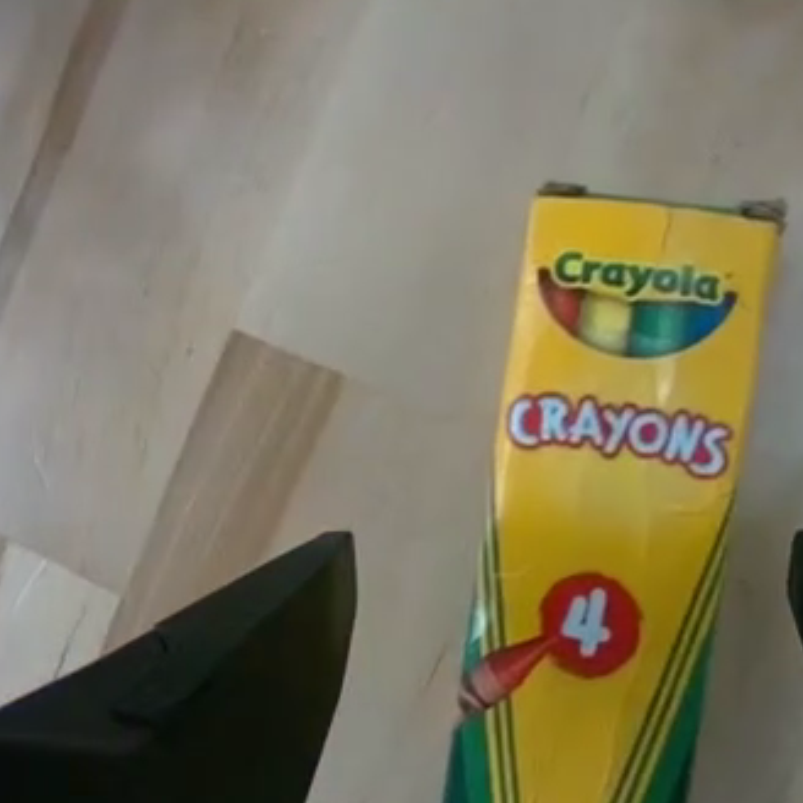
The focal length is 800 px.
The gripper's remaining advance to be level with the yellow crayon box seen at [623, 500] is 0.006m.
